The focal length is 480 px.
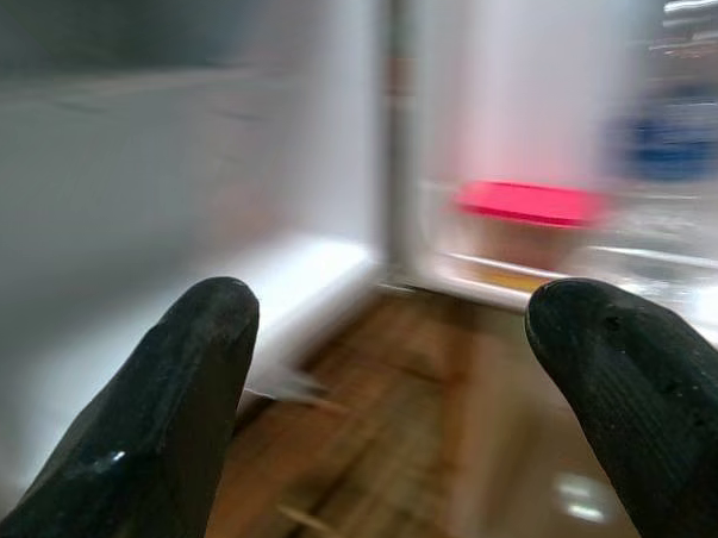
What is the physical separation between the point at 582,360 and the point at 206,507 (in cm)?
6.6

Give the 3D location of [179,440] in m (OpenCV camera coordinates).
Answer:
(-0.023, 0.022, 0.062)

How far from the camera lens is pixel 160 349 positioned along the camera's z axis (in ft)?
0.227

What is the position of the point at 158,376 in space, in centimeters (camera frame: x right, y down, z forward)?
(-2.6, 1.4, 6.4)

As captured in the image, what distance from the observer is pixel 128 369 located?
0.067 meters

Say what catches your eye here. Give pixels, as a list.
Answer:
- pink-lidded box [528,204]

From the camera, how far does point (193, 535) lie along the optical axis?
7.1 centimetres

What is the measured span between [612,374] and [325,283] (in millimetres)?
359

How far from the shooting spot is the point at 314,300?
0.414m

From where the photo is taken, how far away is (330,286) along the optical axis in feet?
1.396

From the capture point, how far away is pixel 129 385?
0.063 meters

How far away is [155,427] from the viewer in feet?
0.189

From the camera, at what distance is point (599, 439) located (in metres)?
0.079
